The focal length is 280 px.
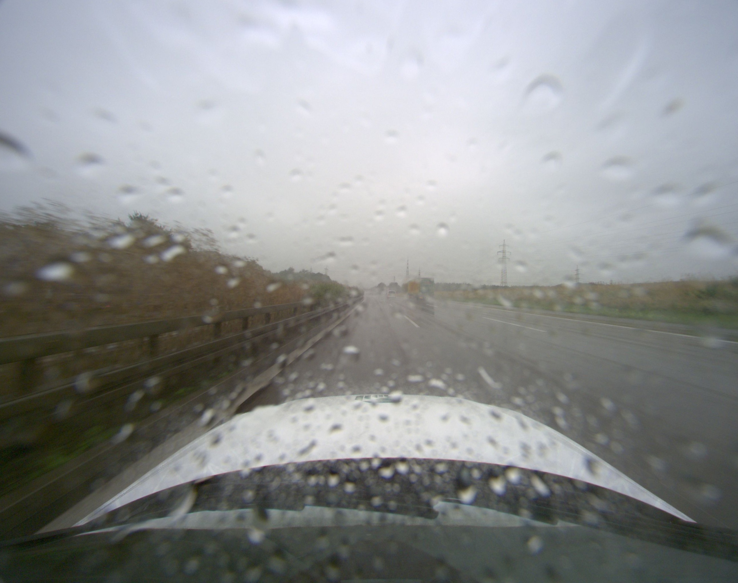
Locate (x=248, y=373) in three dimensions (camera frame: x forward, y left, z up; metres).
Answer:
(5.11, 2.33, -1.53)

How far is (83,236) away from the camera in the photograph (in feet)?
10.9

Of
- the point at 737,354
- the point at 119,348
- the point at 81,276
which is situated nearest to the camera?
the point at 81,276

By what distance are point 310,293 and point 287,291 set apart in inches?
135

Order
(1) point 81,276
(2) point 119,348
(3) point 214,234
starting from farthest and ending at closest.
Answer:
(3) point 214,234, (2) point 119,348, (1) point 81,276

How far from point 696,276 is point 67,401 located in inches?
1130

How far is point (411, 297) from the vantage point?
55955mm

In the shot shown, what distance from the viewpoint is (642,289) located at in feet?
67.1

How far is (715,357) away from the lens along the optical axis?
5.94 m

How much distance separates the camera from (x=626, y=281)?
23.0m

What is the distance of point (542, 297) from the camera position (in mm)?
28706

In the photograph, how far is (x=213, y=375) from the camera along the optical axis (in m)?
4.48

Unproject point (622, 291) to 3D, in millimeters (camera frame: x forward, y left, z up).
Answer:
(21901, -19676, -93)

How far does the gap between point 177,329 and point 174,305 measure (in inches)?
16.5

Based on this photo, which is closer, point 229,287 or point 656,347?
point 229,287

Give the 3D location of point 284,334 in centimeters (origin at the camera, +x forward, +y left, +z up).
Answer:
(794, 260, -128)

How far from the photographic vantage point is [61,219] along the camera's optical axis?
331 centimetres

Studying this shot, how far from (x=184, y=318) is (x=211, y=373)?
3.31 ft

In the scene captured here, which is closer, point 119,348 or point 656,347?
point 119,348

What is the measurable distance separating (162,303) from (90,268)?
1326 mm

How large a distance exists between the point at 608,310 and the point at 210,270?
21953 millimetres

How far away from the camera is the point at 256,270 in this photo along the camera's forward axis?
24.3 ft

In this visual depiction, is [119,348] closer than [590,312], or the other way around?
[119,348]
